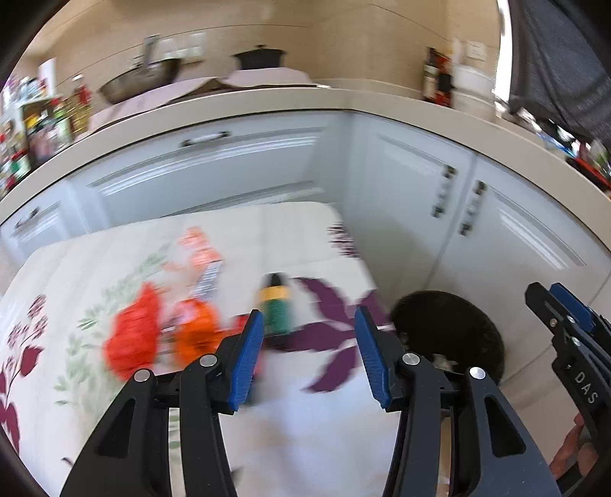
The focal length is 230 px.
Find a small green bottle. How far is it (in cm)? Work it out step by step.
Position in the image: (276, 306)
Edge pixels: (260, 307), (290, 302)
Size in the image = √((290 − 260)² + (307 − 302)²) = 30 px
Real size ≈ 2.6 cm
Distance = focal length × real size / size in the image = 230 × 2.6 / 30 = 19.9 cm
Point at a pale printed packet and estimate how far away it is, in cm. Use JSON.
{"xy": [202, 260], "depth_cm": 22.1}
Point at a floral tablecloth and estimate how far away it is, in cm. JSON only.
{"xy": [115, 252], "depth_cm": 26.8}
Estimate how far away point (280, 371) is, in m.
0.163
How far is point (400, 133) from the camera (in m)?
0.475
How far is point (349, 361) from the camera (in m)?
0.170
